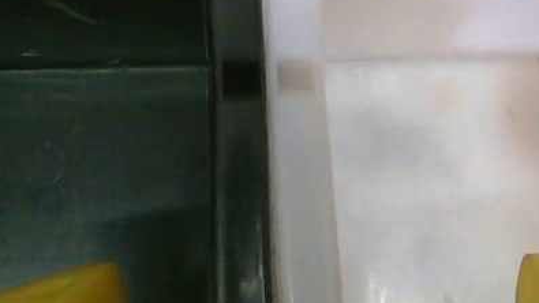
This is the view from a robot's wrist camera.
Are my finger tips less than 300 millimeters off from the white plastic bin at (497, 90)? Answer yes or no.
Yes.
